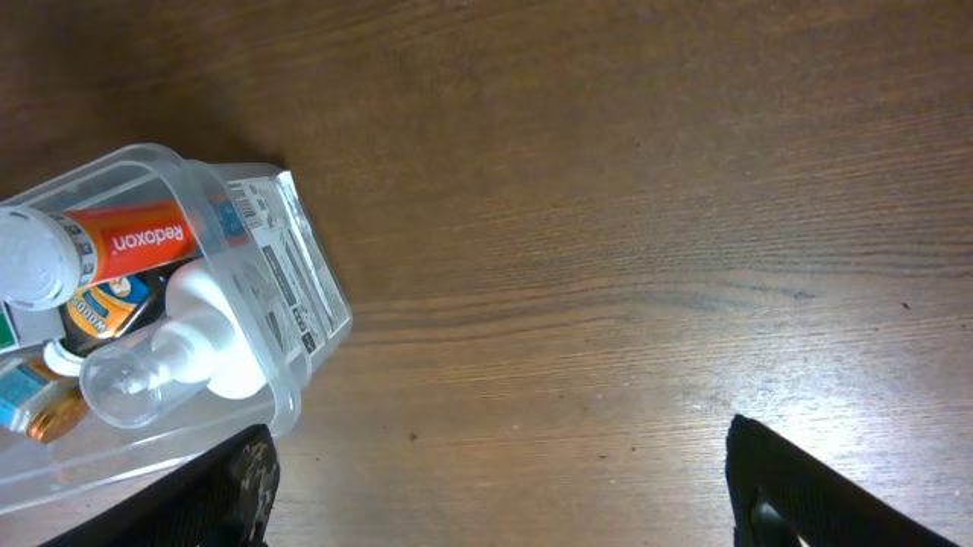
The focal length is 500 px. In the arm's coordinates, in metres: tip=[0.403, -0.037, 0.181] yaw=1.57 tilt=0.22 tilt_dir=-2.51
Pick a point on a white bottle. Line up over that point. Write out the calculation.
White bottle: pixel (187, 354)
Going straight down, the gripper lands at: (528, 250)
Error right in the image ~ -0.120 m
Error up in the image ~ -0.018 m
Image right, in the arm's axes = (cos(yaw), sin(yaw)) = (cos(1.57), sin(1.57)) = (0.001, 1.000)
Image up, in the arm's axes = (-sin(yaw), cos(yaw)) = (-1.000, 0.001)
Move = error right * image right + error up * image up = -0.120 * (0.001, 1.000) + (-0.018) * (-1.000, 0.001) = (0.018, -0.120) m
New position = tip + move = (0.403, -0.037) + (0.018, -0.120) = (0.421, -0.157) m
Distance to move = sqrt(0.018**2 + (-0.120)**2) = 0.121 m
Lined up before moving (within 0.02 m)? 0.121 >= 0.02, so no
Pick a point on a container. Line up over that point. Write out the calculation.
Container: pixel (99, 455)
Going straight down, the gripper lands at: (528, 250)
Error right in the image ~ -0.229 m
Error up in the image ~ -0.108 m
Image right, in the arm's axes = (cos(yaw), sin(yaw)) = (cos(1.57), sin(1.57)) = (0.001, 1.000)
Image up, in the arm's axes = (-sin(yaw), cos(yaw)) = (-1.000, 0.001)
Move = error right * image right + error up * image up = -0.229 * (0.001, 1.000) + (-0.108) * (-1.000, 0.001) = (0.108, -0.229) m
New position = tip + move = (0.403, -0.037) + (0.108, -0.229) = (0.511, -0.266) m
Distance to move = sqrt(0.108**2 + (-0.229)**2) = 0.253 m
Lined up before moving (within 0.02 m)? 0.253 >= 0.02, so no
